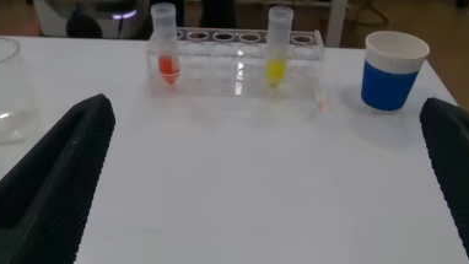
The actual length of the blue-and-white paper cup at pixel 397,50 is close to 4.1 inches.
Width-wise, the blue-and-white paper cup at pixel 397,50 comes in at 2.4 inches.
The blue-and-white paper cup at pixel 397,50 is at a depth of 20.3 inches.
